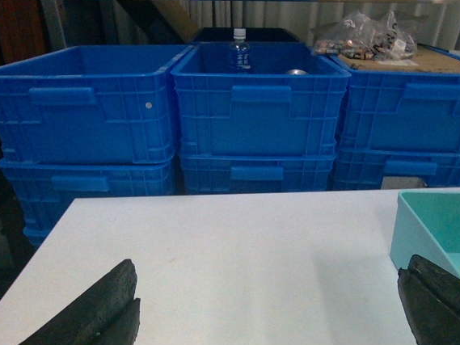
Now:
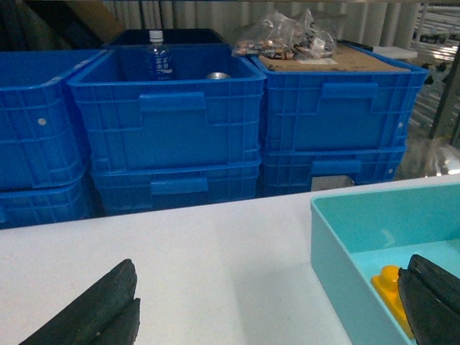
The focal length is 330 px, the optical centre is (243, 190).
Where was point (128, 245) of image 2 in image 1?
[213, 221]
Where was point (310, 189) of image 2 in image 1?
[380, 188]
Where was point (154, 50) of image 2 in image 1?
[236, 47]
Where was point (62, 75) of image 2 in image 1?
[166, 65]
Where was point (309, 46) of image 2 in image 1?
[389, 47]
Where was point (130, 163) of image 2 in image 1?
[215, 149]
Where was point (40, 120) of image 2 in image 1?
[147, 104]
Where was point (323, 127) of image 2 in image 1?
[401, 127]
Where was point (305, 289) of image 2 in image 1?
[382, 277]
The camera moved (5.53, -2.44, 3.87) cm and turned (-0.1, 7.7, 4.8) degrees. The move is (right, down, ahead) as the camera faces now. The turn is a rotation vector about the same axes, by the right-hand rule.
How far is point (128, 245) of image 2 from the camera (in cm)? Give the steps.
Match in image 1: (213, 221)
Lens distortion: small
Corrected for the turn = (213, 221) rotated by (0.1, -7.7, -4.8) degrees = (170, 225)
Parallax in x = 170 − 128 = 42 px
Pixels from centre = 170 − 243 = -73 px
Depth = (focal length × move right − pixels from centre × move ahead) ÷ parallax = (330 × 5.53 − (-73) × 3.87) ÷ 42 = (1824.9 − (-282.51)) ÷ 42 = 2107.41 ÷ 42 = 50.2 cm
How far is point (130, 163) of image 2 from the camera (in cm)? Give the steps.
Match in image 1: (215, 149)
Lens distortion: small
Corrected for the turn = (215, 149) rotated by (0.1, -7.7, -4.8) degrees = (166, 152)
Parallax in x = 166 − 130 = 36 px
Pixels from centre = 166 − 243 = -77 px
Depth = (focal length × move right − pixels from centre × move ahead) ÷ parallax = (330 × 5.53 − (-77) × 3.87) ÷ 36 = (1824.9 − (-297.99)) ÷ 36 = 2122.89 ÷ 36 = 59.0 cm
